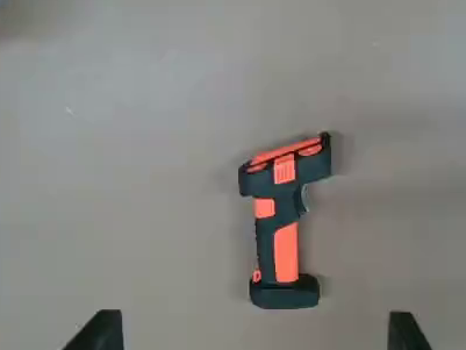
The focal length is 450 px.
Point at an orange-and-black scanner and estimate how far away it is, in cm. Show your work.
Pixel: (281, 223)
Opposite edges: (285, 144), (285, 308)
Span in the image = 308 - 144 = 164 px
Actual span: about 18.6 cm
Distance = focal length * actual span / span in the image = 450 * 18.6 / 164 = 51.0 cm
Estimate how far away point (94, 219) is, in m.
0.52
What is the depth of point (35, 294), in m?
0.54
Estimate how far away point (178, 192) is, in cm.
51.5
